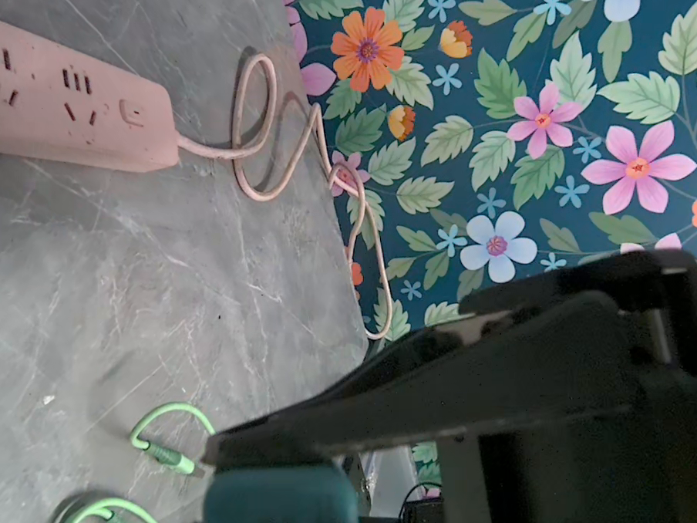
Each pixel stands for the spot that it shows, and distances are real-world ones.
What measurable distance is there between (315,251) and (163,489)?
0.312m

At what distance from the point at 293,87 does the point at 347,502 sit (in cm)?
53.0

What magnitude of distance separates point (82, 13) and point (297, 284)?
0.947 ft

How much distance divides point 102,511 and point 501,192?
21.50 inches

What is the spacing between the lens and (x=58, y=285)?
235mm

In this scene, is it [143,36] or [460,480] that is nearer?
[460,480]

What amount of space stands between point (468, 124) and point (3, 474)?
569 millimetres

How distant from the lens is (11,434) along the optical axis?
0.666 ft

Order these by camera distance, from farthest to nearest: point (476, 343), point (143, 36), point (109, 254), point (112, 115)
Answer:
1. point (143, 36)
2. point (109, 254)
3. point (112, 115)
4. point (476, 343)

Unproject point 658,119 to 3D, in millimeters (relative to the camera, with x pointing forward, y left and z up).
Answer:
(589, -325, 140)

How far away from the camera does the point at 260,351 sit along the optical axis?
418 millimetres

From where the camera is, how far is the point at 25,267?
0.722 feet

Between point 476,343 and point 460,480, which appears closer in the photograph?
point 476,343

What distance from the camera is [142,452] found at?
0.899 feet

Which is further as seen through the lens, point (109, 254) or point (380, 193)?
point (380, 193)

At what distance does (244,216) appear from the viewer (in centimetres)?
42.2

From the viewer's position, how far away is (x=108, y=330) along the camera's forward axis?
26.2cm

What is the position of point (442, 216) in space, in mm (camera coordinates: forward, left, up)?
(677, -115, 53)

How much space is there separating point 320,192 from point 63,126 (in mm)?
393

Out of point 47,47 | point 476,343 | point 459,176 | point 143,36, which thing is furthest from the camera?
point 459,176

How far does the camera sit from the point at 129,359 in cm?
27.5

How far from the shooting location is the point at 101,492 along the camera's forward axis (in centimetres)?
24.5

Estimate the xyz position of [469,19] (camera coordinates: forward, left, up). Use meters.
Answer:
(0.596, -0.131, 0.252)
